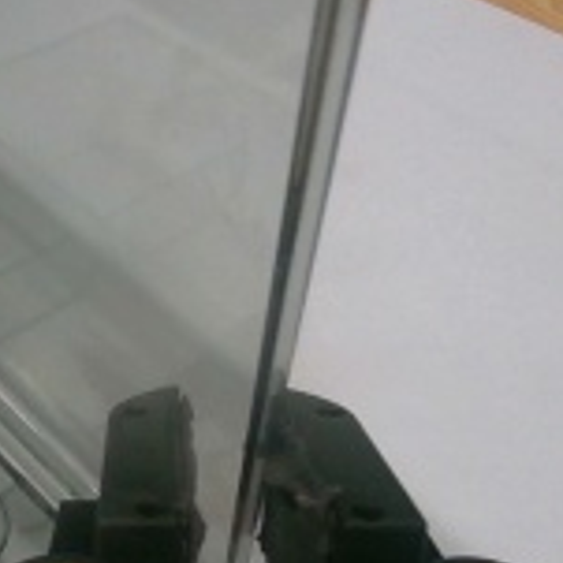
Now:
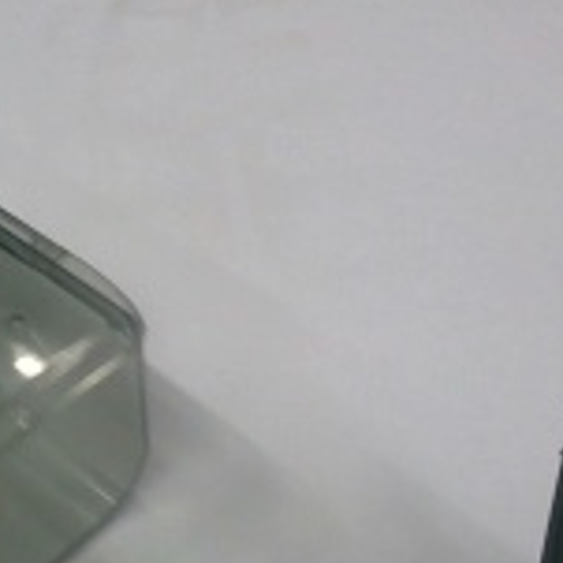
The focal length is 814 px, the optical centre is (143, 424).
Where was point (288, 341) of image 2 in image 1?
out of view
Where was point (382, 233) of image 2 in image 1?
[438, 443]
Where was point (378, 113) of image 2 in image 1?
[438, 286]
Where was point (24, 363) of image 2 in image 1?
out of view
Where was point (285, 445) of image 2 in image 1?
out of view
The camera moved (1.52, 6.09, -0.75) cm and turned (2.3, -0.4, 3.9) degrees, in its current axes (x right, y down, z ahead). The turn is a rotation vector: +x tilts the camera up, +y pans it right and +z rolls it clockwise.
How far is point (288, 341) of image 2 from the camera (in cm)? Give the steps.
In image 1: out of view, so can't triangulate
Depth ≈ 20.0 cm
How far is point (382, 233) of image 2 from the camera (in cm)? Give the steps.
In image 1: (438, 443)
Lens distortion: small
With the camera's turn undone = (438, 443) rotated by (-2.3, 0.4, -3.9) degrees = (447, 455)
Parallax in y = 455 − 233 = 222 px
Pixels from centre = 455 − 424 = 31 px
Depth = (focal length × move down − pixels from centre × move ahead) ÷ parallax = (814 × 6.09 − 31 × (-0.75)) ÷ 222 = (4957.26 − (-23.25)) ÷ 222 = 4980.51 ÷ 222 = 22.4 cm
